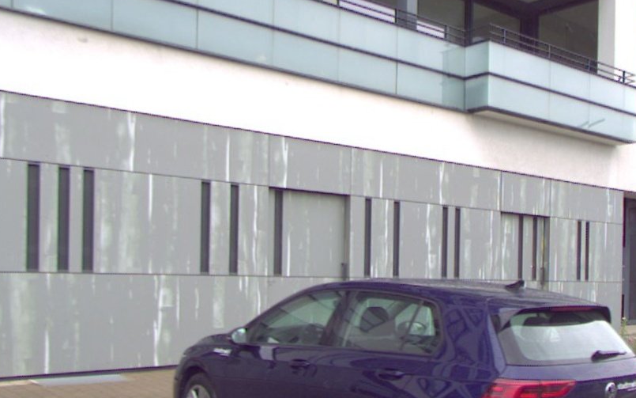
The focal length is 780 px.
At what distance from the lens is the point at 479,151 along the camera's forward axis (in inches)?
562

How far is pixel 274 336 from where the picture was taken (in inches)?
231

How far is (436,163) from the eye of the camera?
1358 cm

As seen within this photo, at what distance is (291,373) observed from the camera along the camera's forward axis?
553 cm

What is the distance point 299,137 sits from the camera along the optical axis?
1178cm

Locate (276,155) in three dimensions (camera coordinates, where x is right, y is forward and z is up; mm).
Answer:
(-574, 11519, 590)

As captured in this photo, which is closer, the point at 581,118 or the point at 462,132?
the point at 462,132

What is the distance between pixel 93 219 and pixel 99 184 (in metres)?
0.43

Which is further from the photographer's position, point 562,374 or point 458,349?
point 458,349

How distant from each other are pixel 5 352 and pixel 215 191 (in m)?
3.38

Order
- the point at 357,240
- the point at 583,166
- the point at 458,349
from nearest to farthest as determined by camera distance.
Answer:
the point at 458,349
the point at 357,240
the point at 583,166

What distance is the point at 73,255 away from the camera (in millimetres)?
9574

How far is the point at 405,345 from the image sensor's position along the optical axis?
5.13 metres

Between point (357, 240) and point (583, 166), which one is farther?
point (583, 166)

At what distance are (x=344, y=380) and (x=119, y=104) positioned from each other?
6082mm

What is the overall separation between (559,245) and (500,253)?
192 cm

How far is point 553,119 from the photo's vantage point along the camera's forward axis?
15.1 m

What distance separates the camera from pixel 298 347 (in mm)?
5592

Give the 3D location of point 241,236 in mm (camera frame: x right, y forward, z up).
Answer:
(-1067, 11061, -508)

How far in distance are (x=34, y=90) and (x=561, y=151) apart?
10.4 m

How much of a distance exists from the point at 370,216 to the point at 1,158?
5.67m

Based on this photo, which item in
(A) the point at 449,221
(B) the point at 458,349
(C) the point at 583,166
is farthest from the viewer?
(C) the point at 583,166

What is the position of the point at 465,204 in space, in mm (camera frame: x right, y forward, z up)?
(2671, 14063, -102)
